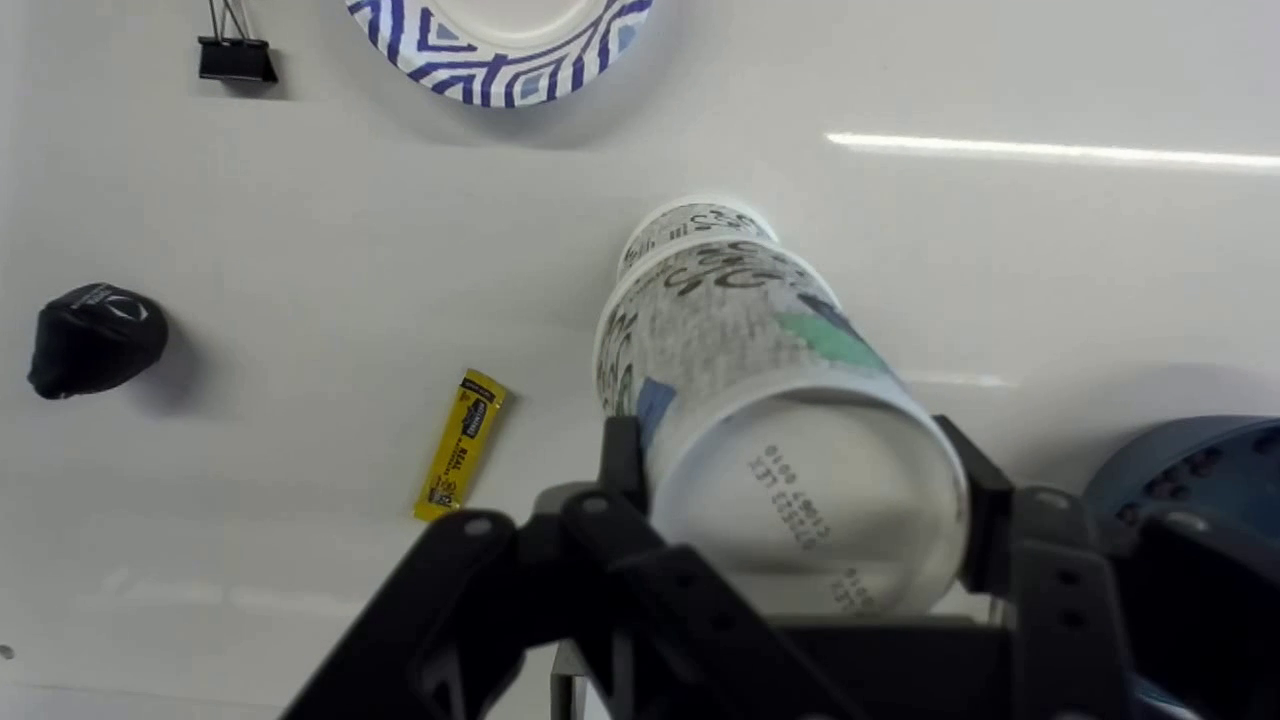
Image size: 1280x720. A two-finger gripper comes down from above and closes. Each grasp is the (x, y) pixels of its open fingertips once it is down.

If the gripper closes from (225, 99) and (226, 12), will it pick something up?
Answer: Yes

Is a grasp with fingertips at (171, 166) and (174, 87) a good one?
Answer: No

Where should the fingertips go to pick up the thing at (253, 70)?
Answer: [[235, 13], [249, 103]]

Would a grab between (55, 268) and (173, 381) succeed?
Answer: Yes

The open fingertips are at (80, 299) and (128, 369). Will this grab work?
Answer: No

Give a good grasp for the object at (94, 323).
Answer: [[60, 274], [146, 392]]

